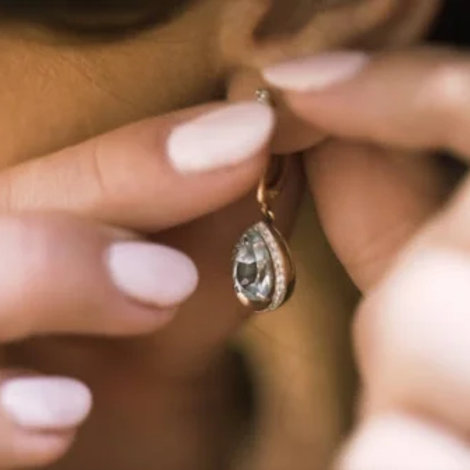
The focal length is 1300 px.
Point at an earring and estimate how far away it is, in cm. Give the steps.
Location: (264, 246)
Edges: (261, 310), (269, 95)
Apparent span = sqrt((269 - 261)^2 + (310 - 95)^2) = 215 px
True span ≈ 2.7 cm
Distance from the camera = focal length * true span / apparent span = 1300 * 2.7 / 215 = 16.3 cm
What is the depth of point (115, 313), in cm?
16.3
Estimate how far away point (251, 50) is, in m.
0.159
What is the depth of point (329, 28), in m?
0.153
